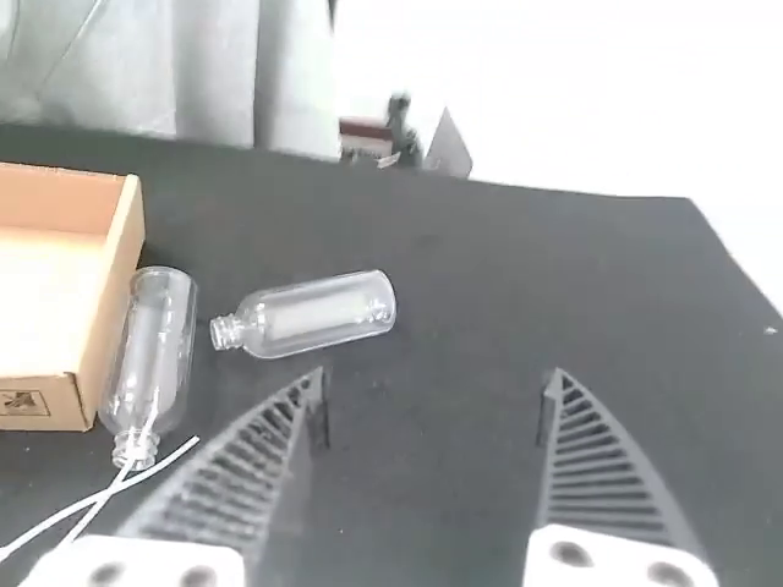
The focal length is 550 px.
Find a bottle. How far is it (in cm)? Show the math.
Location: (264, 324)
Endpoints: (212, 334), (395, 300)
Apparent size = sqrt((395 - 212)**2 + (334 - 300)**2) = 186 px
Physical size ~ 11.6 cm
Distance from the camera = focal length * physical size / apparent size = 550 * 11.6 / 186 = 34.3 cm
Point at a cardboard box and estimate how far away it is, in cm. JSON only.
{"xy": [71, 225], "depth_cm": 36.0}
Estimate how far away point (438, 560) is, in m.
0.272
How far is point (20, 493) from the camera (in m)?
0.252
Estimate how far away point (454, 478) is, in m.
0.303
